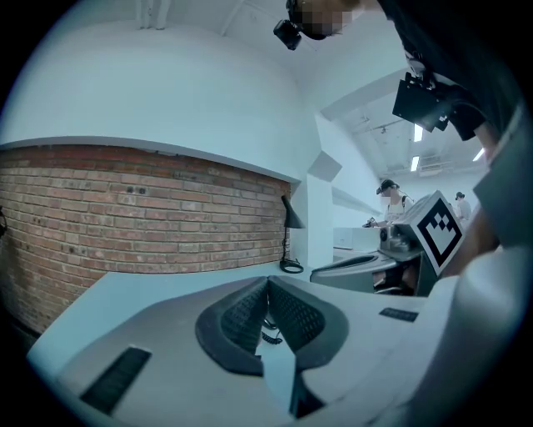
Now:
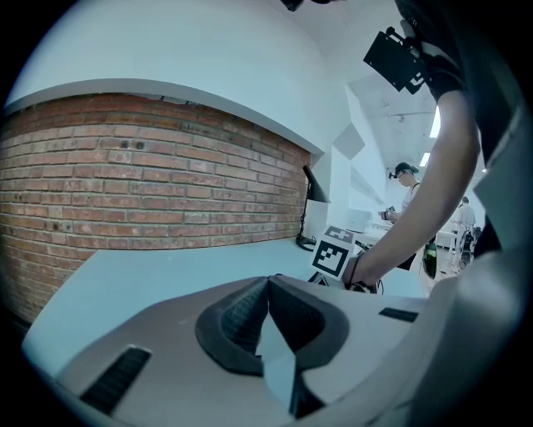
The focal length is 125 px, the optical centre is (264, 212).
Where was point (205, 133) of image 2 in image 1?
[193, 179]
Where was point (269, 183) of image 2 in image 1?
[251, 214]
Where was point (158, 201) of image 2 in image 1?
[158, 235]
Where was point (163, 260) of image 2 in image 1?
[162, 281]
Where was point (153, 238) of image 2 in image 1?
[154, 264]
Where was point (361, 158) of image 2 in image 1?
[343, 177]
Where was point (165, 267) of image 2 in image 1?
[163, 286]
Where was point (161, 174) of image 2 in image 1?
[159, 214]
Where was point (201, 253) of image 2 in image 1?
[193, 277]
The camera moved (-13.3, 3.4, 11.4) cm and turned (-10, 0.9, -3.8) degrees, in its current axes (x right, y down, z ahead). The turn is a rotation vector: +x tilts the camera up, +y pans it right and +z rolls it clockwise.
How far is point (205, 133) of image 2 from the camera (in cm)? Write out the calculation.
In image 1: (193, 179)
Lens distortion: too large to triangulate
Depth by eye ≈ 50.0 cm
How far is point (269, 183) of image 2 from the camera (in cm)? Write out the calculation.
In image 1: (251, 214)
Lens distortion: small
With the camera's turn undone = (251, 214) rotated by (10, -0.9, 3.8) degrees = (249, 191)
Shift in x = 249 − 269 = -20 px
Pixels from centre = 249 − 264 = -15 px
Depth = (focal length × move right − pixels from centre × move ahead) / shift = (125 × (-13.3) − (-15) × 11.4) / (-20) = (-1662.5 − (-171)) / (-20) = -1491.5 / (-20) = 74.6 cm
